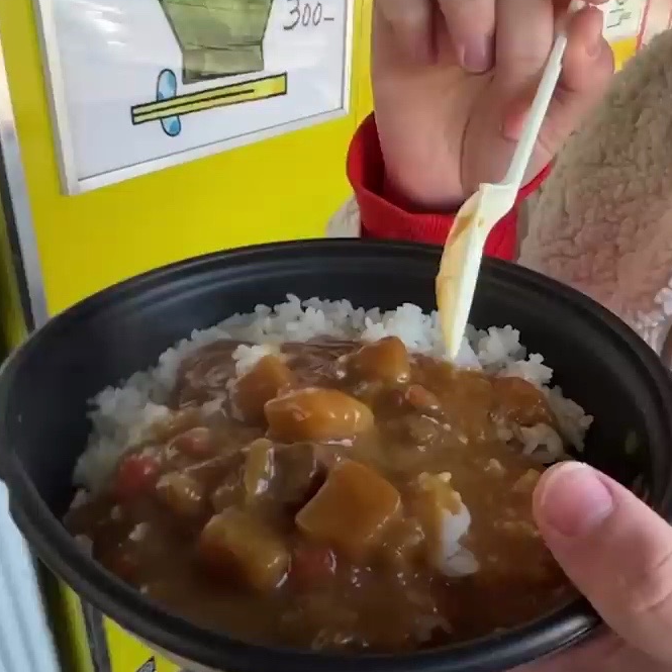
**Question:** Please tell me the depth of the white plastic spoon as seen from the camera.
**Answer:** approximately 39.5 cm

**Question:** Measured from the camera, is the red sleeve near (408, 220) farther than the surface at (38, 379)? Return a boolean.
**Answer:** true

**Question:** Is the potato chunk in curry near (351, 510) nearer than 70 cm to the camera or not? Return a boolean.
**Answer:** true

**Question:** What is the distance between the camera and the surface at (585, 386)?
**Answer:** approximately 41.0 cm

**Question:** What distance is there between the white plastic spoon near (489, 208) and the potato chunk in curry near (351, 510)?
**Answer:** approximately 10.3 cm

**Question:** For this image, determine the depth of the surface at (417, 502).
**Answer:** approximately 36.1 cm

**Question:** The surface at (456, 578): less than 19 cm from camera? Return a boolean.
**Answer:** false

